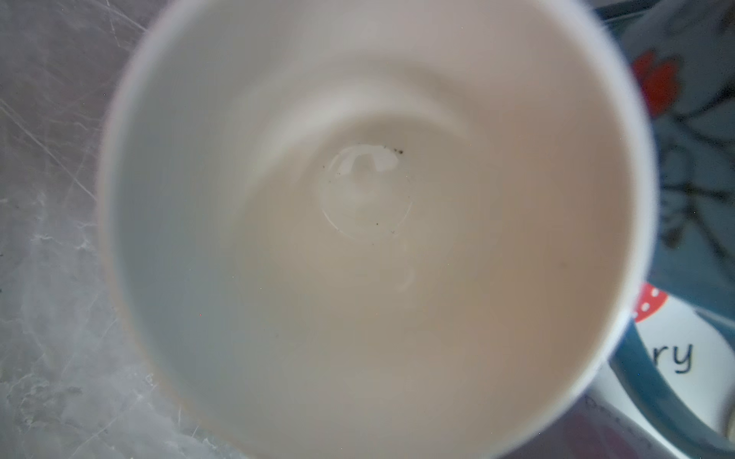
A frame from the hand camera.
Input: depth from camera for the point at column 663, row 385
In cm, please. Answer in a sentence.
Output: In this image, the depth of the point at column 663, row 385 is roughly 8.0 cm.
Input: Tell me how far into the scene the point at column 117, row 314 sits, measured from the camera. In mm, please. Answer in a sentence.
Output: Measured from the camera, the point at column 117, row 314 is 177 mm away.
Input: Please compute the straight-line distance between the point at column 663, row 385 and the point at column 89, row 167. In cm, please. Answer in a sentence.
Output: The point at column 89, row 167 lies at a distance from the point at column 663, row 385 of about 28.7 cm.
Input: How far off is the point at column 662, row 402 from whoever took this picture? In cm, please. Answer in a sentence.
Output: From where the picture was taken, the point at column 662, row 402 is about 7.9 cm away.
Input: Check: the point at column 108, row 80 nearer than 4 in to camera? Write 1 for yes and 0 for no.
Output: 0
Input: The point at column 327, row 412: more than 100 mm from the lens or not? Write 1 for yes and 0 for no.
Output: 0
